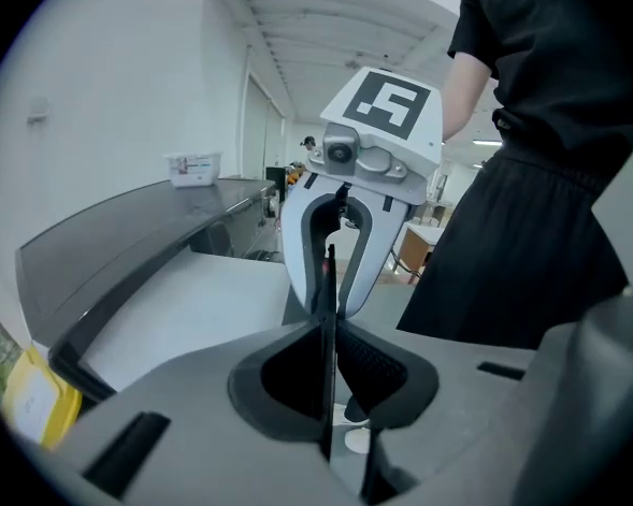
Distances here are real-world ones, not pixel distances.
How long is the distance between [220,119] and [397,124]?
72.91 inches

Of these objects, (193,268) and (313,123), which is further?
(313,123)

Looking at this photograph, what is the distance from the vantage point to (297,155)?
4762mm

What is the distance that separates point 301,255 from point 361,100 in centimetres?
12.7

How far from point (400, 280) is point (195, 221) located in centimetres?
205.7

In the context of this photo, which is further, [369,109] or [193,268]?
[193,268]

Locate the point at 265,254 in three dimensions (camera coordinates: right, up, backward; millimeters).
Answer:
(-133, -3, -418)

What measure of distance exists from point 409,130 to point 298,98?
4.573 meters

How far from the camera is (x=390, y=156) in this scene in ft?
0.335

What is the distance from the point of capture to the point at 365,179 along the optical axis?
0.117 meters

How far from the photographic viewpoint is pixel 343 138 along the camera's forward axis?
94mm

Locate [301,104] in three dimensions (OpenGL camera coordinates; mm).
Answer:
(-433, 3842, -3253)

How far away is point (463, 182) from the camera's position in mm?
4005

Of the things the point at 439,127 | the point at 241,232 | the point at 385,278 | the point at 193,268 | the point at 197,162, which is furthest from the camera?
the point at 385,278

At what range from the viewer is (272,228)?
1.596ft

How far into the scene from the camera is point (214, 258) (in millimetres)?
193

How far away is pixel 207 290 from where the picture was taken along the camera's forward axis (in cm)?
14.9

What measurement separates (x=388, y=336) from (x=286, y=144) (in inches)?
225.39

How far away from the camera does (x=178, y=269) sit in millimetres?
164

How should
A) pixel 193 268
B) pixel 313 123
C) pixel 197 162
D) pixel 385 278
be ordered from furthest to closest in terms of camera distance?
pixel 313 123, pixel 385 278, pixel 197 162, pixel 193 268

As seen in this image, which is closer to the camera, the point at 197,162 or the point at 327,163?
the point at 327,163

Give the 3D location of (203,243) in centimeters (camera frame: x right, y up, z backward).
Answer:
(-15.4, 1.1, -19.7)

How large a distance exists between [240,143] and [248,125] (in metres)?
0.798
